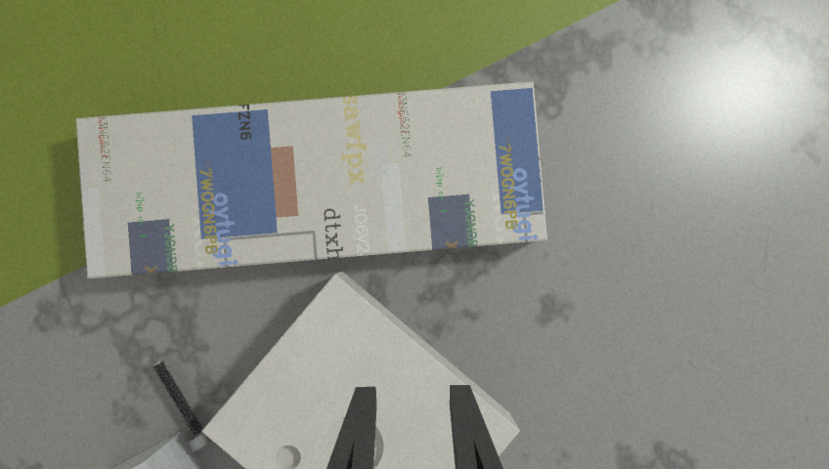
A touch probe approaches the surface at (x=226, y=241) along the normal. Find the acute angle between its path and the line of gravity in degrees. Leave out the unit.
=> 0
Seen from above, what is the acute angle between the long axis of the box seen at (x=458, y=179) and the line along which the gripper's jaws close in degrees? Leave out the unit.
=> 4
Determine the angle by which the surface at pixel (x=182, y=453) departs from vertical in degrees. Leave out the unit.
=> 0
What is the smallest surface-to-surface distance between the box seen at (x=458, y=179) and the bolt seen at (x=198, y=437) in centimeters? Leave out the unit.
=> 3.8
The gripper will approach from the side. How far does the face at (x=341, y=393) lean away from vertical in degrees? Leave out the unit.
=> 90
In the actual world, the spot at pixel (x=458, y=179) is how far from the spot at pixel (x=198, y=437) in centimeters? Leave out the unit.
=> 15.6
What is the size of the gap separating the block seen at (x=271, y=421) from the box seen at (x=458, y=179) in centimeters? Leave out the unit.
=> 0.6
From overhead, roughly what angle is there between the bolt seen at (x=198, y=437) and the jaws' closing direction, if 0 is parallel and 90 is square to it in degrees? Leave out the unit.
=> 60
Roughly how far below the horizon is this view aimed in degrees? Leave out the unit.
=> 89
